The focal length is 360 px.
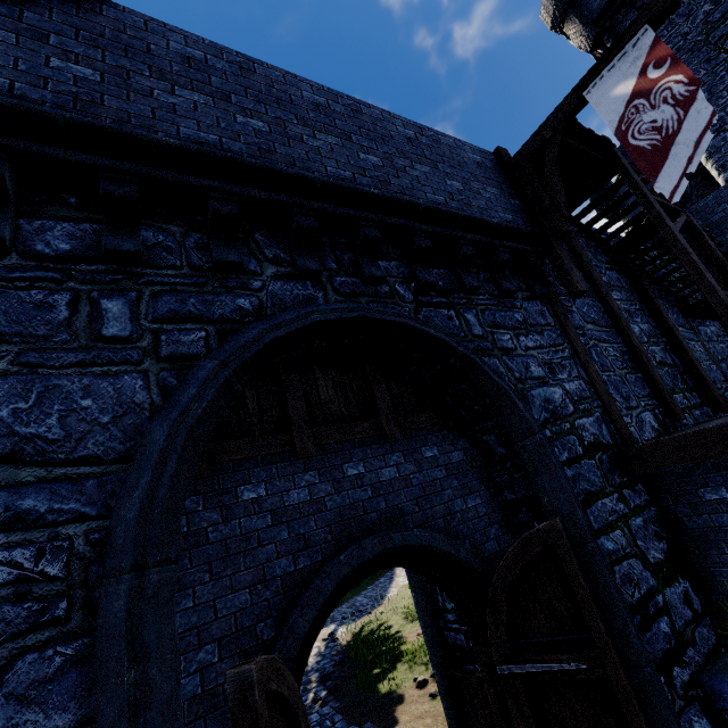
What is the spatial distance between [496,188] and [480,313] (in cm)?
330

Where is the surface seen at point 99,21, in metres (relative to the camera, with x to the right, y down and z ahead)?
(-3.19, -4.14, 4.39)

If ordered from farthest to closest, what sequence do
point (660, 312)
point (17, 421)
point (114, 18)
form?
point (660, 312), point (114, 18), point (17, 421)

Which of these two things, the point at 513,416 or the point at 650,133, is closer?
the point at 513,416

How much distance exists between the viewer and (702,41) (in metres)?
13.0

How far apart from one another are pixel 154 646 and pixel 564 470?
4983mm

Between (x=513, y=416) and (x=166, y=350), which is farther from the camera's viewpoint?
(x=513, y=416)

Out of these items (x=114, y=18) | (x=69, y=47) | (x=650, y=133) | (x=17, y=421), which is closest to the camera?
(x=17, y=421)

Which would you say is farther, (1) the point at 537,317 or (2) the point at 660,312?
(2) the point at 660,312

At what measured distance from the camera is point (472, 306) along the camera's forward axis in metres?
6.22

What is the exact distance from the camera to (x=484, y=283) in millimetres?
6715

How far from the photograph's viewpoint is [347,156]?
559cm

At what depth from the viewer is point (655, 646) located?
473 centimetres

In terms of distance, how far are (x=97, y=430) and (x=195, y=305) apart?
4.97ft

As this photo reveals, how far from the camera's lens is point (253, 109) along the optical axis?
502 centimetres

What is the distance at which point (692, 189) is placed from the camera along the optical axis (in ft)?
56.2

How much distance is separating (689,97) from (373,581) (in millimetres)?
24708

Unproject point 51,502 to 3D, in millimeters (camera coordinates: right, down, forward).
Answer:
(-2277, 1008, 2654)

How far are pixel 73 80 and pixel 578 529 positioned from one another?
25.8 ft

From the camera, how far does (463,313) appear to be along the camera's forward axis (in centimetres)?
601

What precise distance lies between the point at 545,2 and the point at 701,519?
22706 mm

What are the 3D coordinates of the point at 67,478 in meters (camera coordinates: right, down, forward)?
(-2.24, 0.86, 2.75)

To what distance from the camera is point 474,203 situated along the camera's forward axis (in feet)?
22.7
